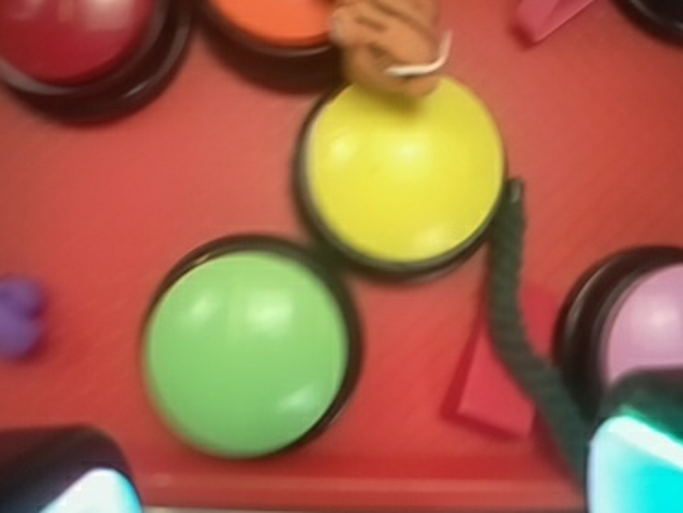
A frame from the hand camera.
The z-distance from the camera to the surface at column 342, row 235 is 22 cm.
The z-distance from the camera to the surface at column 268, row 26 is 22 cm.
The z-distance from the camera to the surface at column 541, row 401 is 23 cm.
The z-distance from the camera to the surface at column 93, row 224 is 25 cm.
